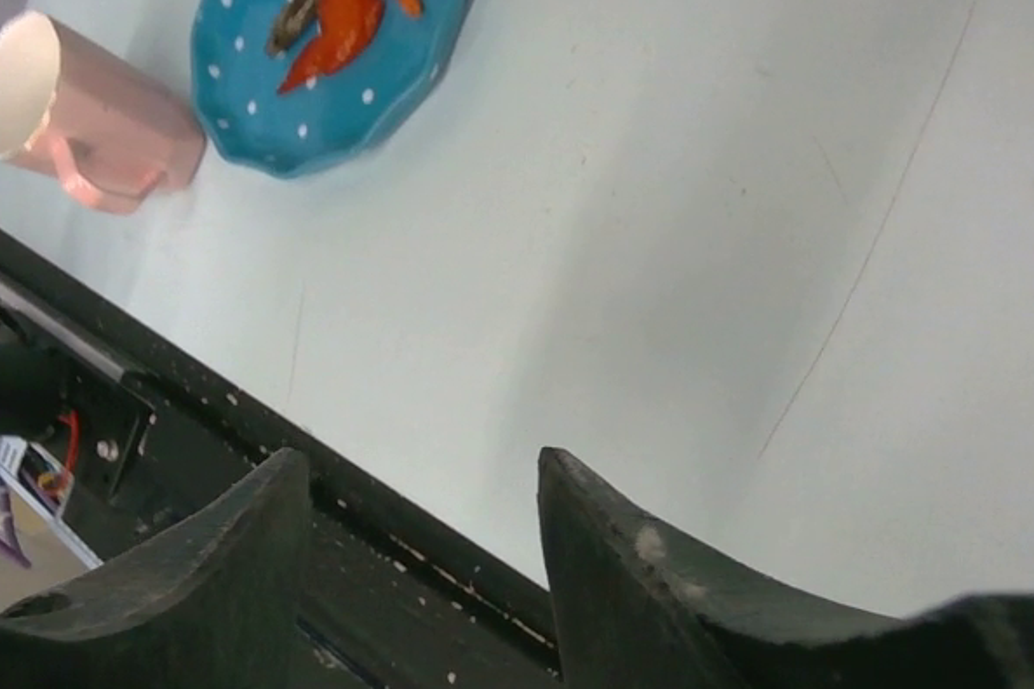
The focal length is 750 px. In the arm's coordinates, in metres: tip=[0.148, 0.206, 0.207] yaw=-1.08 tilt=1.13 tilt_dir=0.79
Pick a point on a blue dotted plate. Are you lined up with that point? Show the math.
Blue dotted plate: pixel (288, 133)
Going straight down, the gripper lands at: (679, 482)
Offset right in the image ≈ -0.210 m
Offset up in the image ≈ 0.206 m
Image right, in the arm's axes = (cos(yaw), sin(yaw)) = (cos(-1.08), sin(-1.08)) = (0.471, -0.882)
Image up, in the arm's axes = (-sin(yaw), cos(yaw)) = (0.882, 0.471)
Move = offset right · image right + offset up · image up = -0.210 · (0.471, -0.882) + 0.206 · (0.882, 0.471) = (0.083, 0.282) m
New position = tip + move = (0.148, 0.206) + (0.083, 0.282) = (0.231, 0.488) m
Length of the move = √(0.083² + 0.282²) = 0.294 m
Lined up (within 0.02 m)? 0.294 ≥ 0.02, so no
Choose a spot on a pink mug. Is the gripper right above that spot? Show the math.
Pink mug: pixel (84, 122)
Going straight down, the gripper lands at: (679, 482)
Offset right in the image ≈ -0.280 m
Offset up in the image ≈ 0.196 m
Image right, in the arm's axes = (cos(yaw), sin(yaw)) = (cos(-1.08), sin(-1.08)) = (0.471, -0.882)
Image up, in the arm's axes = (-sin(yaw), cos(yaw)) = (0.882, 0.471)
Move = offset right · image right + offset up · image up = -0.280 · (0.471, -0.882) + 0.196 · (0.882, 0.471) = (0.041, 0.339) m
New position = tip + move = (0.148, 0.206) + (0.041, 0.339) = (0.189, 0.545) m
Length of the move = √(0.041² + 0.339²) = 0.341 m
Lined up (within 0.02 m)? 0.341 ≥ 0.02, so no
